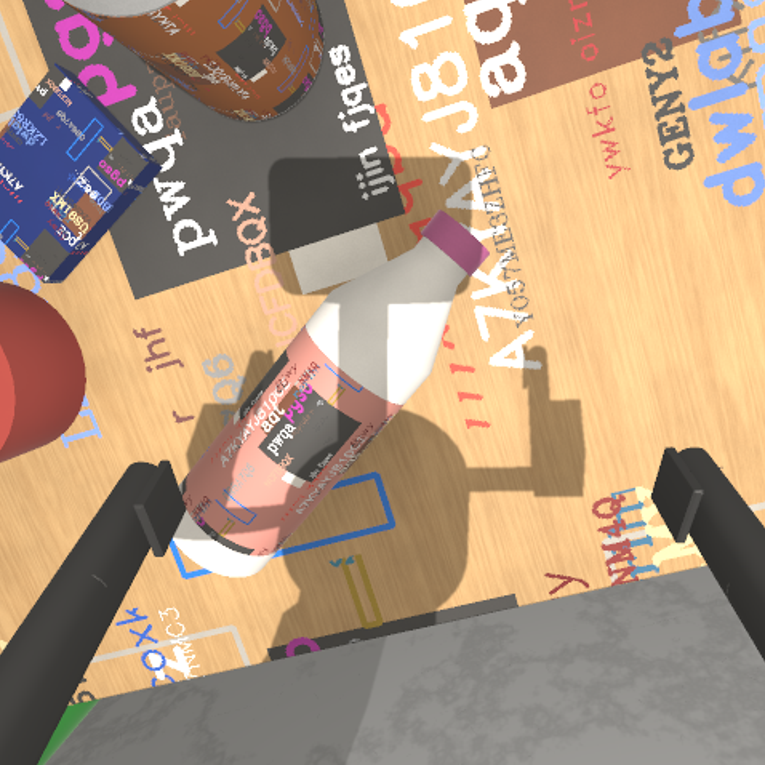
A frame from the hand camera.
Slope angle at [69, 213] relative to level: 0°
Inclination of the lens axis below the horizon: 77°
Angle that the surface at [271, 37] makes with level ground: 90°
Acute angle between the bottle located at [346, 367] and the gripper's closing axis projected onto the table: 49°
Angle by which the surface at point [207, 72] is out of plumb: 0°
